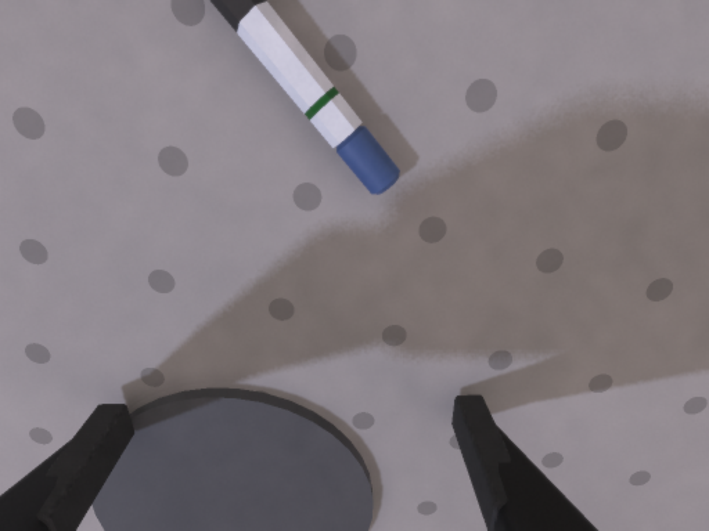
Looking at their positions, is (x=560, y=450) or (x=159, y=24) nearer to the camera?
(x=159, y=24)

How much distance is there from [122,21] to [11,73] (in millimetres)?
27

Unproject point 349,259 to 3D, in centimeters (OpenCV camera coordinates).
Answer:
(-0.1, -0.2, 9.9)

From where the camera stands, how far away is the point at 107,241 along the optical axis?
97 mm

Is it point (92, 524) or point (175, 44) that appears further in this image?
point (92, 524)

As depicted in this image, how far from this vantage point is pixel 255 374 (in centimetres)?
11.2

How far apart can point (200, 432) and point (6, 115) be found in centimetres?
9.1

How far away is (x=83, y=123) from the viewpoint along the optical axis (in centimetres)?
8.7

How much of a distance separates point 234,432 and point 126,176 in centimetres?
7.4

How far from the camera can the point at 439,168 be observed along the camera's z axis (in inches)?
3.57

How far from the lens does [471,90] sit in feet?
0.277

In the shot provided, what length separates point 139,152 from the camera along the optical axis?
0.089 meters

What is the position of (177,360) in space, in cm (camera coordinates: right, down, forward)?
(-4.9, 2.6, 11.1)

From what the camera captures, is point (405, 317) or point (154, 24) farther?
point (405, 317)

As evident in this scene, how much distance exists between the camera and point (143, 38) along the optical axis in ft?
0.264

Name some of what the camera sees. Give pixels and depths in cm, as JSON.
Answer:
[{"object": "coaster", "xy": [234, 468], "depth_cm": 12.1}]

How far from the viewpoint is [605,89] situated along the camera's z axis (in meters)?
0.085
